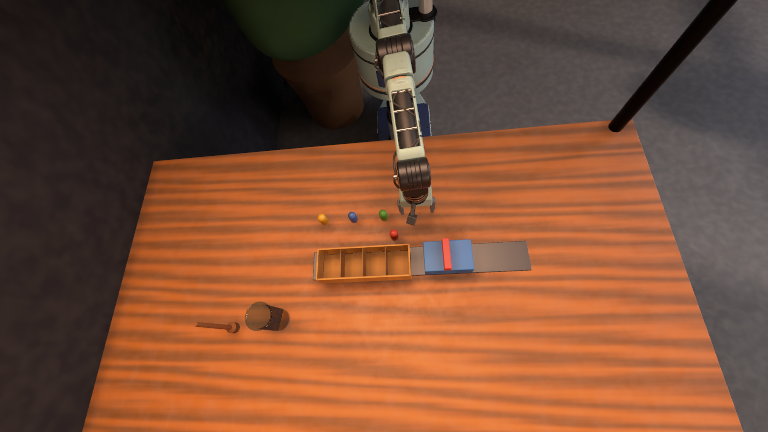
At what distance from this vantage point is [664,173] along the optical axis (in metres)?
2.027

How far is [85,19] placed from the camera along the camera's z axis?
1.062 metres

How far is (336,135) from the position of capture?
2431mm

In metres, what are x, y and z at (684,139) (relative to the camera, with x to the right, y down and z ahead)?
(1.884, -0.480, 2.089)

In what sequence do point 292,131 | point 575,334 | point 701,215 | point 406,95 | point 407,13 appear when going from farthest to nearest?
point 292,131 → point 701,215 → point 407,13 → point 575,334 → point 406,95

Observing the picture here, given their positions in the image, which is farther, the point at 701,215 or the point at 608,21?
the point at 608,21

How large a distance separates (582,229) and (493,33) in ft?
7.142

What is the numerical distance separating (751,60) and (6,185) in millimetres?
3801

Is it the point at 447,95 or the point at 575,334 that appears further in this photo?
the point at 447,95

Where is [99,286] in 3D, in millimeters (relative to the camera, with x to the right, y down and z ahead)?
(-897, 222, 1050)

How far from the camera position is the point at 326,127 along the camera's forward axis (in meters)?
2.446

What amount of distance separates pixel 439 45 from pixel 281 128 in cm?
139.1

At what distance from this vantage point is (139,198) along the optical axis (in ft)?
4.010

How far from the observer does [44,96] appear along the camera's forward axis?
0.929 metres

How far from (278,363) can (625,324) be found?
3.180ft

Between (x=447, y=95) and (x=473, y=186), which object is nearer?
(x=473, y=186)

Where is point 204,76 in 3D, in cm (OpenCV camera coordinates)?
(-89.1, -69.2, 165.4)

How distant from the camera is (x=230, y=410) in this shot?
941 millimetres

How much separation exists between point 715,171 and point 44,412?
3184mm

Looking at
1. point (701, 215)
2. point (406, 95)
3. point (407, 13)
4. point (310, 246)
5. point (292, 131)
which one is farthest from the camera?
point (292, 131)

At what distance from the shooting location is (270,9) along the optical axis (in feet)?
4.395

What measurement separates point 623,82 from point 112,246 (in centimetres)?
298.8

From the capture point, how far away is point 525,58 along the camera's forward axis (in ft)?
8.100
